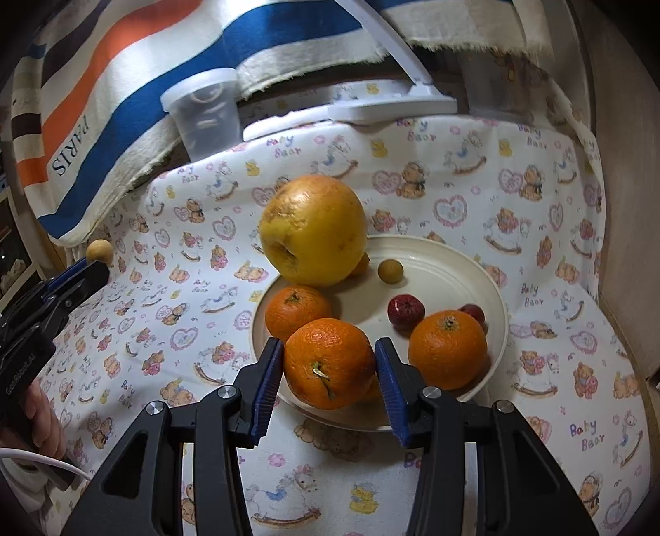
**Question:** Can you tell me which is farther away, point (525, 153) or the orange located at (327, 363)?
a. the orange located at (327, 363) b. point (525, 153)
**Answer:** b

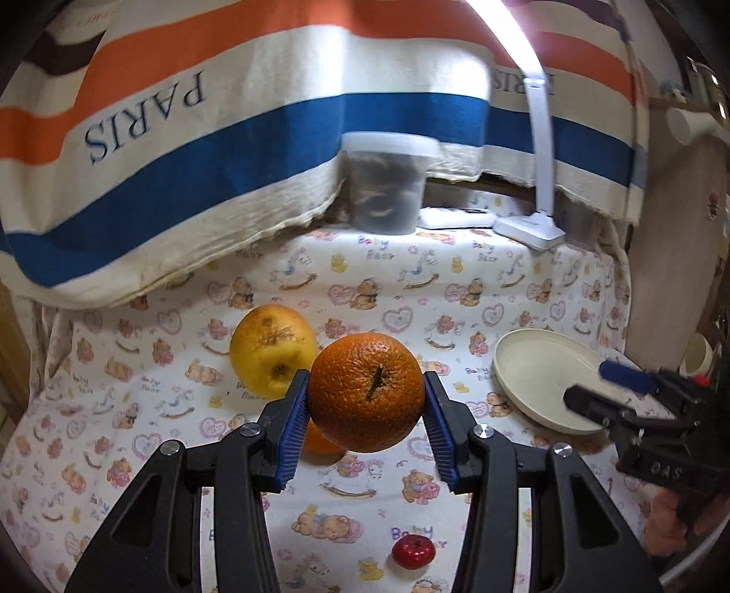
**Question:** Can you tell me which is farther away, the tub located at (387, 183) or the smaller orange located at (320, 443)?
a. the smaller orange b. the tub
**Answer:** b

